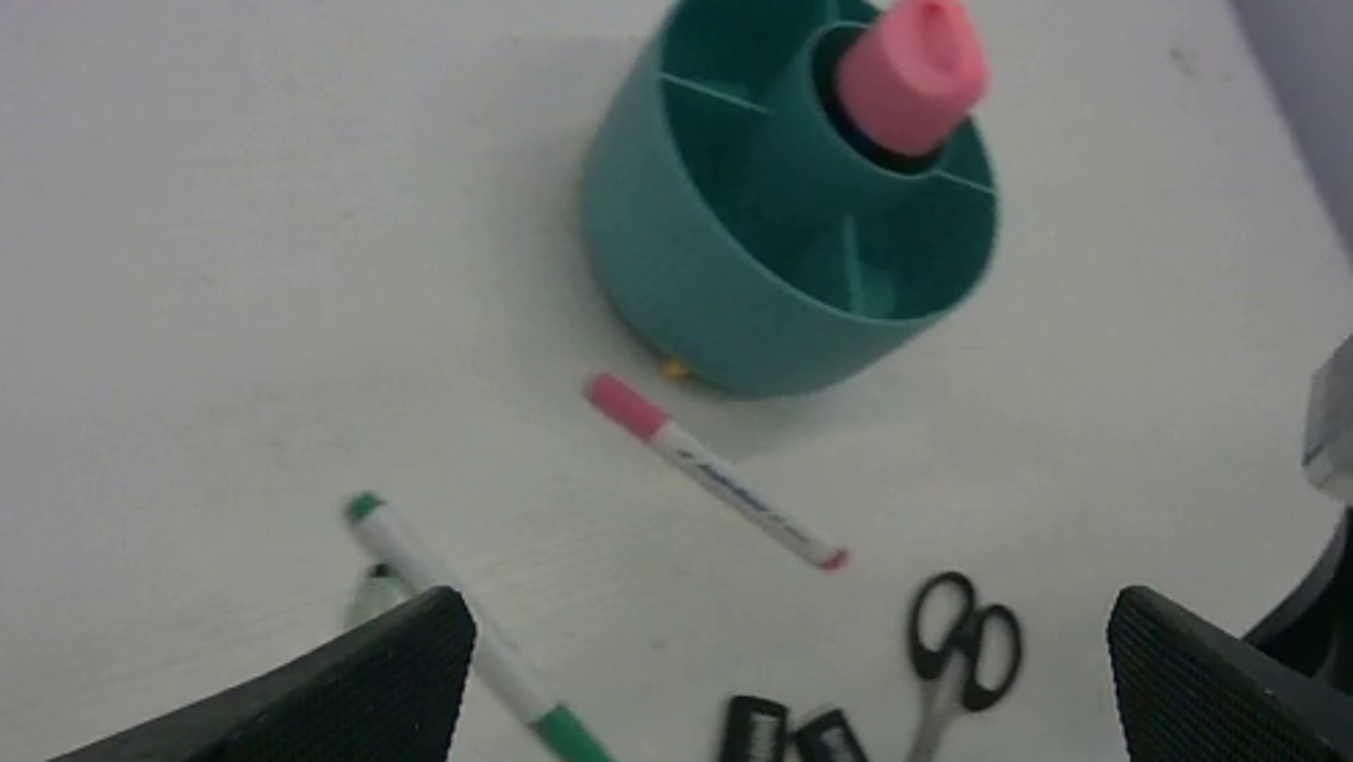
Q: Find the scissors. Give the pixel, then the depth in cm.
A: [961, 647], 46.2 cm
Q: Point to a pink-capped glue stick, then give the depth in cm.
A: [919, 70], 33.3 cm
